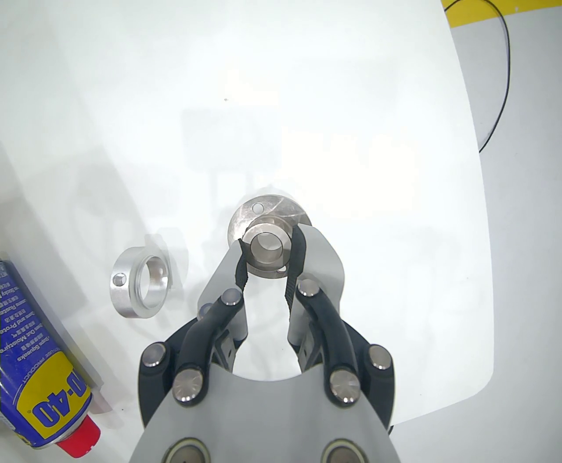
the metal bushing located at 127,299 real width: 4.2 centimetres
estimated depth of the round metal flange located at 264,222: 12.4 centimetres
Distance (the round metal flange located at 264,222, the metal bushing located at 127,299): 9.6 centimetres
